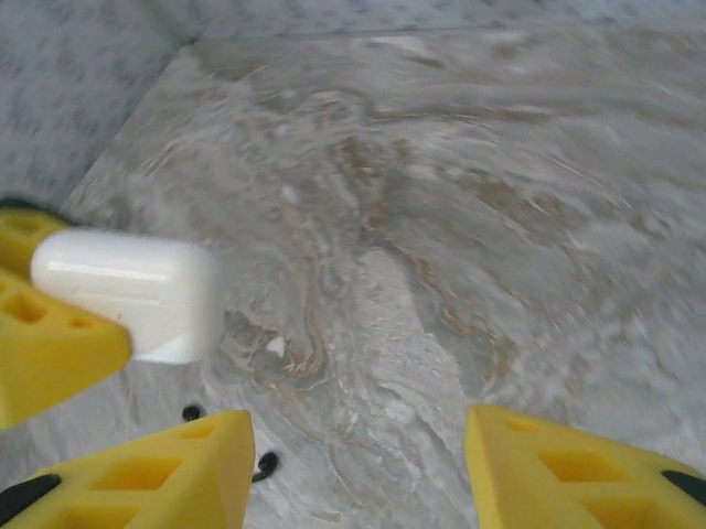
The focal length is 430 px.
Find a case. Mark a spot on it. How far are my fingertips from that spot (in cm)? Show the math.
Where the fingertips would meet: pixel (359, 427), depth ~ 9.3 cm
Case: pixel (132, 292), depth ~ 13.1 cm
Ahead = object depth - fingertip depth = 13.1 - 9.3 = 3.8 cm
Right of the fingertips ~ -6.9 cm
Down from the fingertips ~ -2.7 cm
Distance = sqrt(ahead**2 + right**2 + down**2) = sqrt(3.8**2 + (-6.9)**2 + (-2.7)**2) = 8.3 cm
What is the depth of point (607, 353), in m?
0.291
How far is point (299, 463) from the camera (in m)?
0.341
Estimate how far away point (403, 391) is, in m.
0.335
